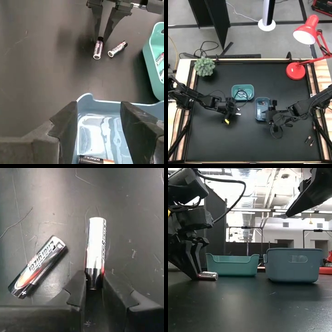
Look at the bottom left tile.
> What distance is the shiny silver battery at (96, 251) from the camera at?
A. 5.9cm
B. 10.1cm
B. 10.1cm
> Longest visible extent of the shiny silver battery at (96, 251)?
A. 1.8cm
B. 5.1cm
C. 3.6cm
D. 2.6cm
B. 5.1cm
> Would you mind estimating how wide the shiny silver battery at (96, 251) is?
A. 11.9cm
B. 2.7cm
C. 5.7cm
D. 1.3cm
D. 1.3cm
